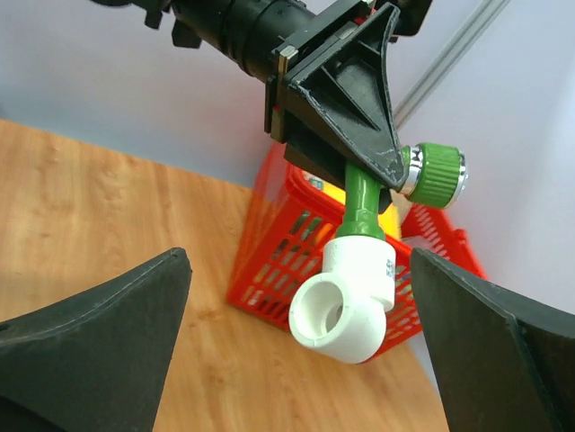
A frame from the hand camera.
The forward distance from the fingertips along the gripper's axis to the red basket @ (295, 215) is 7.8 inches.
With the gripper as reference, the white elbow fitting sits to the right.
